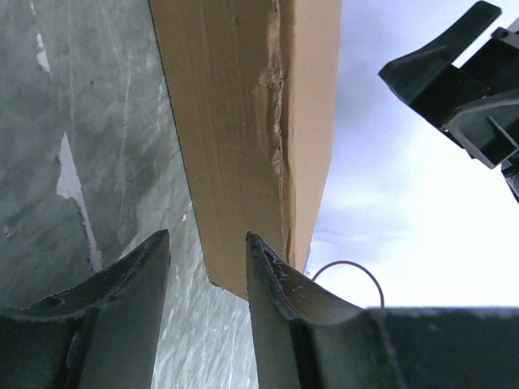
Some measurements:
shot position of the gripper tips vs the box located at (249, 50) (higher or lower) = lower
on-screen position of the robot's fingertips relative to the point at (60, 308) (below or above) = above
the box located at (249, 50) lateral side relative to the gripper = right
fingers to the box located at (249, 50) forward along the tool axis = 4.3 cm
